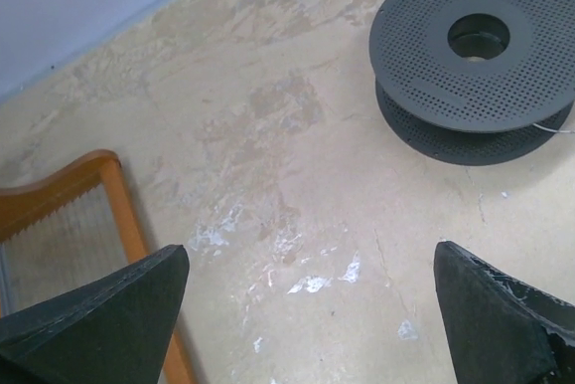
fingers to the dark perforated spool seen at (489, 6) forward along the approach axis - 30.3 cm
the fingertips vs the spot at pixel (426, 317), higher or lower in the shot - higher
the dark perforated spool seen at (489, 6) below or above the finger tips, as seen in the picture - above
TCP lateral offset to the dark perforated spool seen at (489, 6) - right: 15.3 cm
